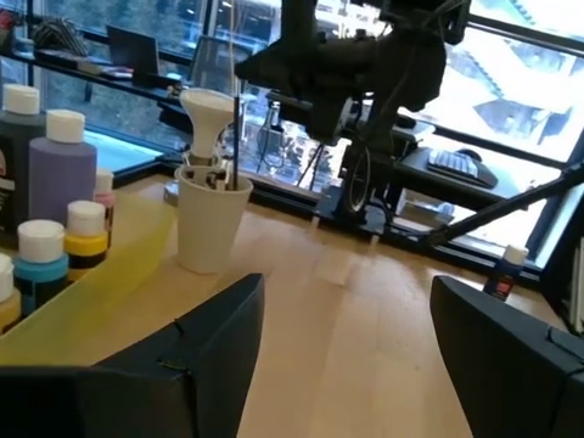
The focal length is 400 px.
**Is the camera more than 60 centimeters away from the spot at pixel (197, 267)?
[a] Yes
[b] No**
[b] No

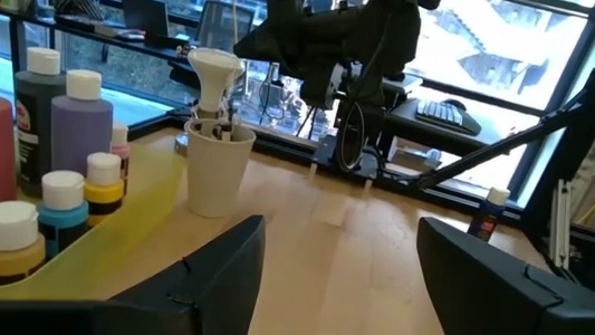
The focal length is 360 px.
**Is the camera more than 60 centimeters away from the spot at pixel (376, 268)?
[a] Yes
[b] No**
[b] No

